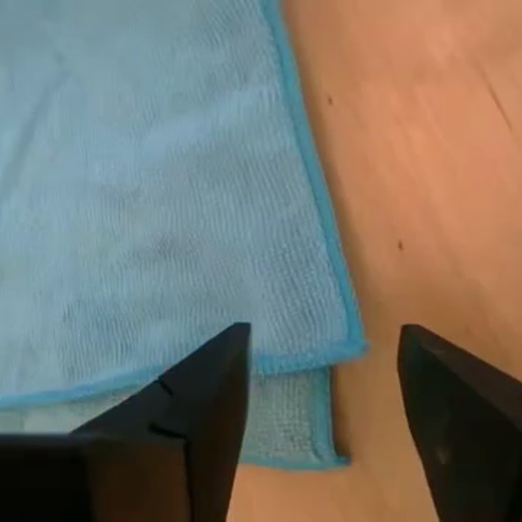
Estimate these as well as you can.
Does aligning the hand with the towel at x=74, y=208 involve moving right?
no

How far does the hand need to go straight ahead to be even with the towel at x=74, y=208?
9 cm

